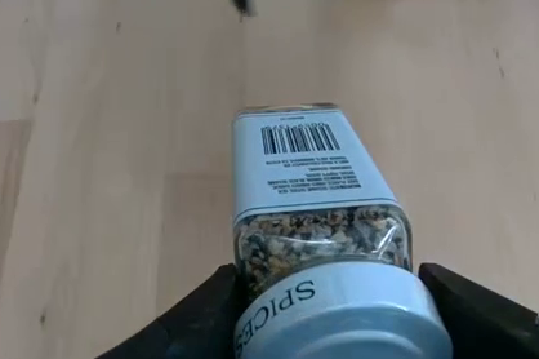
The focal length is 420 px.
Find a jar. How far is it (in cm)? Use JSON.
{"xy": [343, 341], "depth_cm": 7.6}
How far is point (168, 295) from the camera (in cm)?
23.4
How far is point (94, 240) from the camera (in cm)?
24.7
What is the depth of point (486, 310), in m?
0.08
